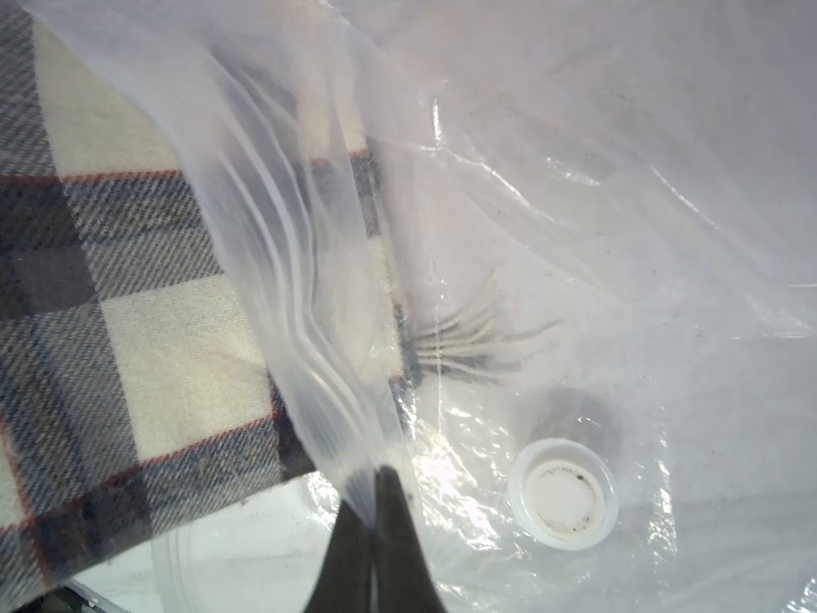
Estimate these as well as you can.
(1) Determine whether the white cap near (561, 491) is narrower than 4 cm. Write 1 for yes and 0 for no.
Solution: 0
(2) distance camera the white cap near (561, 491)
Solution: Around 21.3 cm
